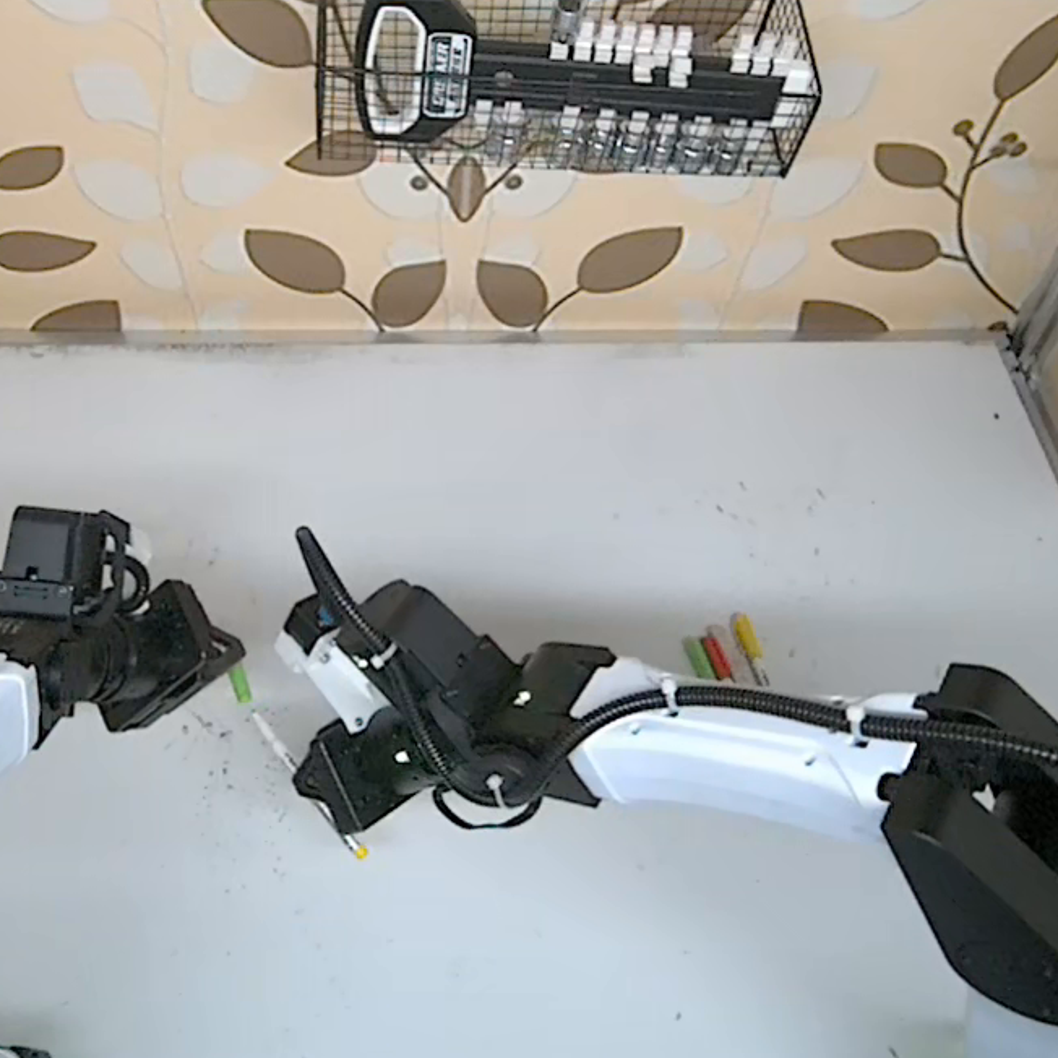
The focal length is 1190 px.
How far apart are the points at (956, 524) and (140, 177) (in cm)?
82.3
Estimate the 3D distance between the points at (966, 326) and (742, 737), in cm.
88.2
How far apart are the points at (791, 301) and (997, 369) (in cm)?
21.4
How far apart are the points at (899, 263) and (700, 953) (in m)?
0.711
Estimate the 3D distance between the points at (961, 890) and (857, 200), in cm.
81.9
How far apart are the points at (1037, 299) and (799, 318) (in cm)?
23.2
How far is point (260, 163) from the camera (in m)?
1.117
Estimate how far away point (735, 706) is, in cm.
56.7
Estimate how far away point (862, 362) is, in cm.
122.8
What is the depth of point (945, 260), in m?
1.201
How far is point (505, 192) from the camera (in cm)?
114.4
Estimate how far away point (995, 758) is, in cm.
53.1
